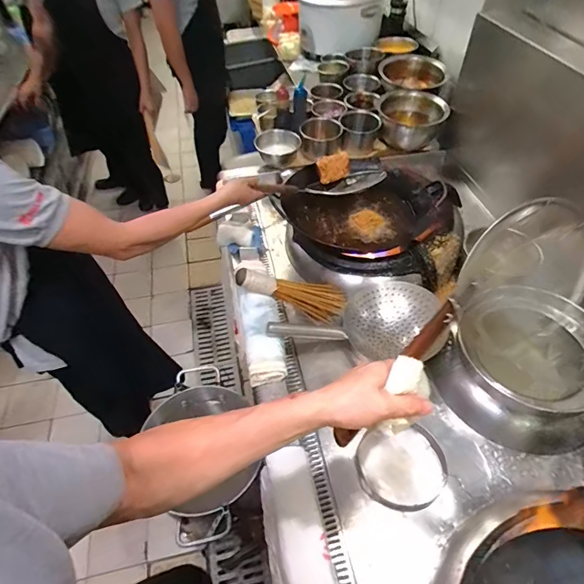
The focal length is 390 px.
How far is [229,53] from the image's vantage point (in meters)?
1.99

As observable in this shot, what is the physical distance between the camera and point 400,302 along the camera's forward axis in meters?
1.05

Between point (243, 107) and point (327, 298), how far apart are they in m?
1.60

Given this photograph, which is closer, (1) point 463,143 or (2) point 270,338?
(2) point 270,338

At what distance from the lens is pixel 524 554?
60.5 centimetres

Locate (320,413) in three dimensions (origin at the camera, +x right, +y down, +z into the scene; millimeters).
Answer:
(35, 151, 482)

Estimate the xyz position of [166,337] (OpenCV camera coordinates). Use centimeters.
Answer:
(-61.3, 22.1, 189.6)

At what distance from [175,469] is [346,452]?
507mm

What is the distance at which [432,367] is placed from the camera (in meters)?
0.95

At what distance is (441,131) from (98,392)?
148.8 cm

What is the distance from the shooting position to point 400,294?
104.8cm

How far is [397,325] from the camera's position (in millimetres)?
1030

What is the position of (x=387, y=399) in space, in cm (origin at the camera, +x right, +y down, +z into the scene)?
(12.0, 13.5, 48.9)

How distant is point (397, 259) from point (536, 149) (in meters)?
1.07

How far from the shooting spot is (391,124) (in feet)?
4.74

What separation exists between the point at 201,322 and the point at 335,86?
1.23 m

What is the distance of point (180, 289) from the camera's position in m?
2.12

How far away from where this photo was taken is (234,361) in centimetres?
181.1

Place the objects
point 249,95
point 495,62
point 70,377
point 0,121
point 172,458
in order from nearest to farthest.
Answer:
point 172,458
point 70,377
point 495,62
point 0,121
point 249,95

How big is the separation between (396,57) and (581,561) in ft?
5.58

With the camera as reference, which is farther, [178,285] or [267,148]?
[178,285]

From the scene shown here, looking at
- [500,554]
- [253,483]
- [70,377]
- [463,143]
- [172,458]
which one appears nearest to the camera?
[172,458]
